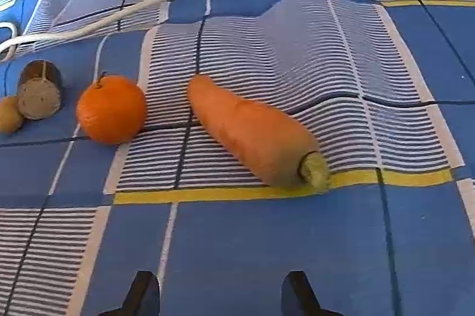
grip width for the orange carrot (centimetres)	2.8
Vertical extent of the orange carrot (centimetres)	2.4
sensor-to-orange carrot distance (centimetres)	14.3
